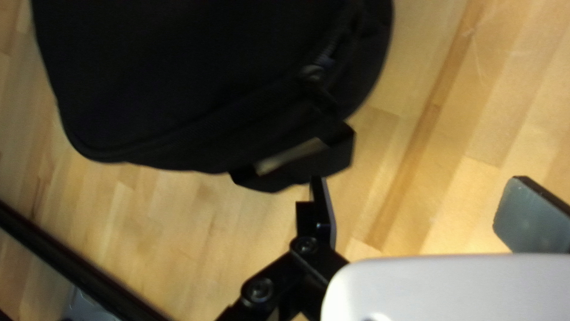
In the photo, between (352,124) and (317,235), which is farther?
(352,124)

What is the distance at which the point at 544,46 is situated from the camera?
0.23 m

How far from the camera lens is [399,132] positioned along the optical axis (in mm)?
271

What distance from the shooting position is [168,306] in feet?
1.19

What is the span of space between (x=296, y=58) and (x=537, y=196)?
12.4cm

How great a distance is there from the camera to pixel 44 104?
0.43m

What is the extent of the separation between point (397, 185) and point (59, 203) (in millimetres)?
436

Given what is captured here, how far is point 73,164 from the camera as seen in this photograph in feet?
1.36

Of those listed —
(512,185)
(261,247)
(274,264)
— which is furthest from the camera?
(261,247)

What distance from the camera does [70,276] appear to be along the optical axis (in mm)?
391

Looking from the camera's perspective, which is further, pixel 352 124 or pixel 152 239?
pixel 152 239

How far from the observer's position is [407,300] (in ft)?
0.23

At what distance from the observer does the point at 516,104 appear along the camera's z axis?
241 millimetres

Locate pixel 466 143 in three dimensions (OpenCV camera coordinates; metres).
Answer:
(0.149, -0.019, 0.253)

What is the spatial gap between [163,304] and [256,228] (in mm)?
156

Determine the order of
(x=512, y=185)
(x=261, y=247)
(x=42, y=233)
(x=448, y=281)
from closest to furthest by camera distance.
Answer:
(x=448, y=281) < (x=512, y=185) < (x=261, y=247) < (x=42, y=233)

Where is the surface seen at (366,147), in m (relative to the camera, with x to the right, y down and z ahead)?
(0.075, -0.017, 0.281)

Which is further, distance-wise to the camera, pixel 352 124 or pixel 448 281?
pixel 352 124

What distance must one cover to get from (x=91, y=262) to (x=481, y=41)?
491 millimetres

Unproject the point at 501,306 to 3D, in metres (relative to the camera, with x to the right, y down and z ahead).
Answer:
(0.047, 0.030, 0.068)

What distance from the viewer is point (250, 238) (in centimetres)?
32.3

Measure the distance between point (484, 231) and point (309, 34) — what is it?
8.25 inches

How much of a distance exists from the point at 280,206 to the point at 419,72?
0.572ft
